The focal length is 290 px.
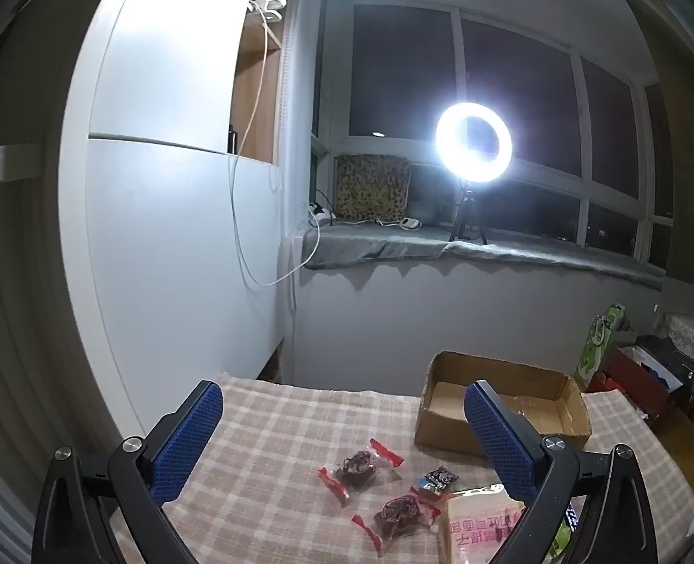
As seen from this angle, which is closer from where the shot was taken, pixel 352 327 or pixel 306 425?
pixel 306 425

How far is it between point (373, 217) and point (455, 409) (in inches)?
44.78

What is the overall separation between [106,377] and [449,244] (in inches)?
31.51

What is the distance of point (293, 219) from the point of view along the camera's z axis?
34.49 inches

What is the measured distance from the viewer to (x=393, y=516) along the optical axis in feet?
0.684

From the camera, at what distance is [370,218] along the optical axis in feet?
4.632

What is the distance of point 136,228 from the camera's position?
267mm

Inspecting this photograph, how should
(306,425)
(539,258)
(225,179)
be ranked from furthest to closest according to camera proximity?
(539,258)
(225,179)
(306,425)

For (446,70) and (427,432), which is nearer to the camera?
(427,432)

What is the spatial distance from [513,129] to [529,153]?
166 mm

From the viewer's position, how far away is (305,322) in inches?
34.81

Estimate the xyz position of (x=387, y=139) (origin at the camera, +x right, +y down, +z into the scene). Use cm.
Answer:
(20.9, -74.1, 137.2)

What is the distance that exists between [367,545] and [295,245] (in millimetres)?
734

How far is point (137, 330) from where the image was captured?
10.86 inches

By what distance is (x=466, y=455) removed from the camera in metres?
0.313

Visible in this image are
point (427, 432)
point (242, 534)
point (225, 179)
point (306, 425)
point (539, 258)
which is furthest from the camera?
point (539, 258)

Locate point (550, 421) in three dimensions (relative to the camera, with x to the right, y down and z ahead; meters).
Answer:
(0.332, 0.220, 0.342)

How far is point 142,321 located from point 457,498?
16.09 inches

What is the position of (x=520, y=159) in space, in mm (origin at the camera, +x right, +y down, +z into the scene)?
(991, -717, 1336)

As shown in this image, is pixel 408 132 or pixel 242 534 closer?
pixel 242 534

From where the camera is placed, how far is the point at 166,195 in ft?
1.038

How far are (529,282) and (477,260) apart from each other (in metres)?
0.197

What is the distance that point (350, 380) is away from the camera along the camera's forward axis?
36.12 inches
